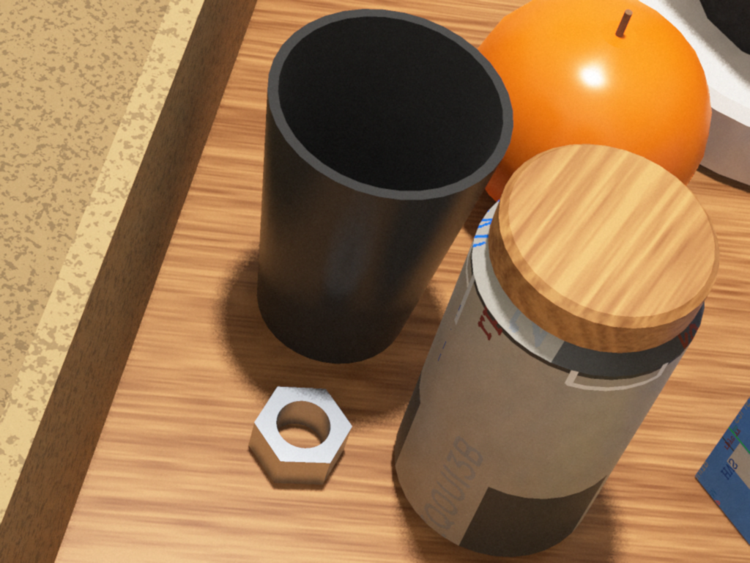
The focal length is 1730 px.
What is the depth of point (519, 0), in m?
0.660
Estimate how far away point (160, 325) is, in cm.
54.3
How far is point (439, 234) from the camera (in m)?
0.489
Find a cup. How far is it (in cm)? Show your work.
Pixel: (378, 133)
Endpoints: (263, 181), (482, 192)
Size in the image = √((482 - 263)² + (192 - 181)²) = 219 px
Actual size ≈ 6.4 cm
Distance = focal length · actual size / size in the image = 1730 · 6.4 / 219 = 50.6 cm
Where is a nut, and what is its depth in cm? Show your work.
Pixel: (306, 413)
Endpoints: (272, 480), (326, 390)
Size in the image = √((326 - 272)² + (480 - 390)²) = 105 px
Actual size ≈ 3.2 cm
Distance = focal length · actual size / size in the image = 1730 · 3.2 / 105 = 52.7 cm
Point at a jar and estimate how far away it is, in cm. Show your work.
Pixel: (554, 347)
Endpoints: (453, 291), (648, 410)
Size in the image = √((648 - 453)² + (410 - 291)²) = 228 px
Actual size ≈ 6.1 cm
Distance = focal length · actual size / size in the image = 1730 · 6.1 / 228 = 46.3 cm
